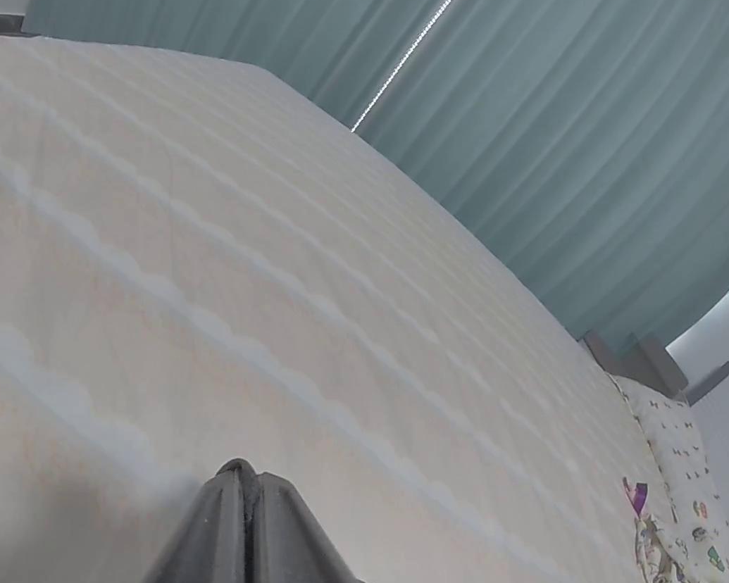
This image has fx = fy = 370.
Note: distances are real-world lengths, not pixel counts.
spatial distance pixel <488, 161> to pixel <1, 128> = 1.375m.
pixel <354, 163> distance to camera = 0.673m.
pixel <451, 201> vs pixel <294, 336> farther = Pixel <451, 201>.
depth of pixel <1, 128> = 0.141m.
